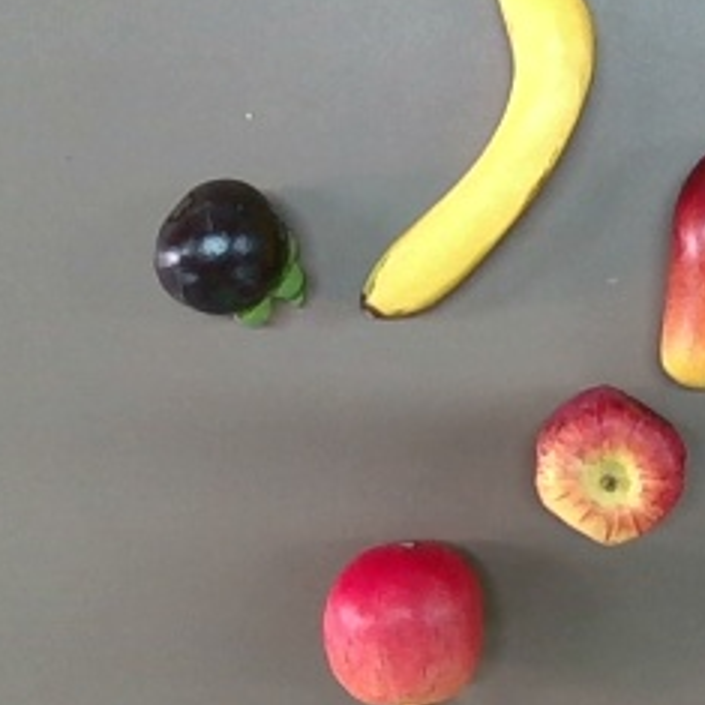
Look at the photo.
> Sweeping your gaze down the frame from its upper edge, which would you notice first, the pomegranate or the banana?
the banana
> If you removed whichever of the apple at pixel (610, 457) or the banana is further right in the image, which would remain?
the banana
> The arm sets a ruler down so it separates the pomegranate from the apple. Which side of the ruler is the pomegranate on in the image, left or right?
left
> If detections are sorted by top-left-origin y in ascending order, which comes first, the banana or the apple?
the banana
